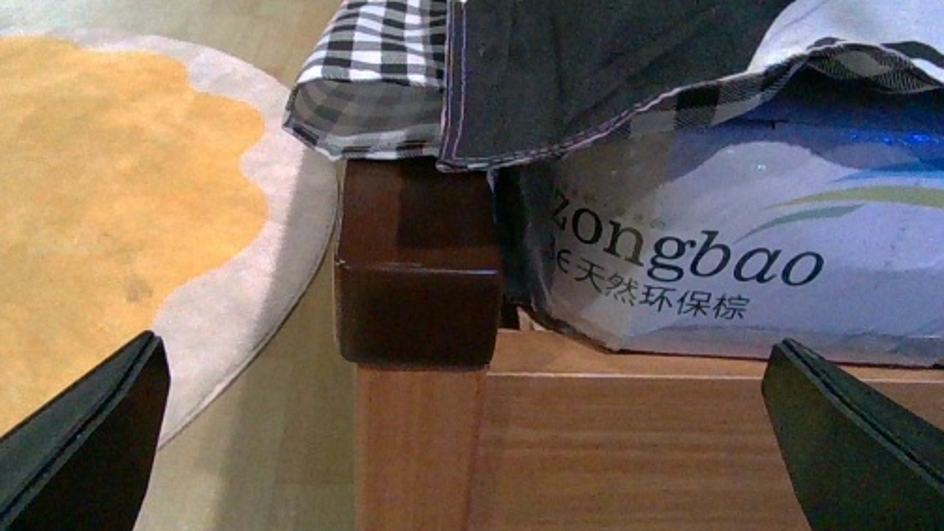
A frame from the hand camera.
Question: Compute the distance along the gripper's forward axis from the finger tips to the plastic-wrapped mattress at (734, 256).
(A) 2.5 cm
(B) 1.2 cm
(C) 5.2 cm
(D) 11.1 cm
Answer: (D)

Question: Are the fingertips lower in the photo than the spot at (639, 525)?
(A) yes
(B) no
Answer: (B)

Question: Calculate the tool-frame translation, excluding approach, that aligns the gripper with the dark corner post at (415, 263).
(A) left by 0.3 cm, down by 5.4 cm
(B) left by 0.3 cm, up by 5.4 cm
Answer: (A)

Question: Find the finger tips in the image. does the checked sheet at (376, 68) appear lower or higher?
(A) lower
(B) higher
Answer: (B)

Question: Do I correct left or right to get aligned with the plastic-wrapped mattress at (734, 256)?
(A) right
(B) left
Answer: (A)

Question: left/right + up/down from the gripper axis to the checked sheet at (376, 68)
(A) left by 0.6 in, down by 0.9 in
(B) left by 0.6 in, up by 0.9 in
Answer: (A)

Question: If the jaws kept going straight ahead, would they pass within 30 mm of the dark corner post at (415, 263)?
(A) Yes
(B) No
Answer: (B)

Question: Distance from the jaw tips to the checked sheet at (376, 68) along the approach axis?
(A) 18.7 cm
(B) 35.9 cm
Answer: (A)

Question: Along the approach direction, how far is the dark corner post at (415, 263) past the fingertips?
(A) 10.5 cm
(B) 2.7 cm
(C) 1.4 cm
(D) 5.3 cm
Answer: (A)

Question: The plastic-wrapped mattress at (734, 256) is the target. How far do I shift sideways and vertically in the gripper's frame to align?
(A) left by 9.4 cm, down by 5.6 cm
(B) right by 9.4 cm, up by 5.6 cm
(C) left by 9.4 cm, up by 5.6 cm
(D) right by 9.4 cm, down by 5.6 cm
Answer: (D)

